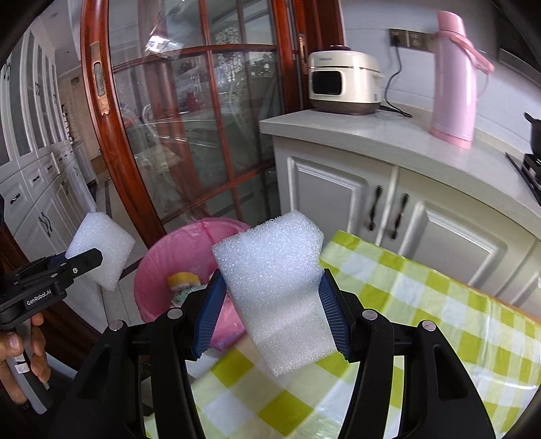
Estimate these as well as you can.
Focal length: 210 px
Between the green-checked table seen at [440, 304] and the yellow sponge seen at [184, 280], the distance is 497 mm.
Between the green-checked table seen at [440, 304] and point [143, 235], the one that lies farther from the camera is point [143, 235].
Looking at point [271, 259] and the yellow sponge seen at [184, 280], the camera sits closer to point [271, 259].
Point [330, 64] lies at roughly 478 mm from the camera.
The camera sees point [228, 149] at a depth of 685 mm.
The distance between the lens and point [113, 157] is 408 mm.
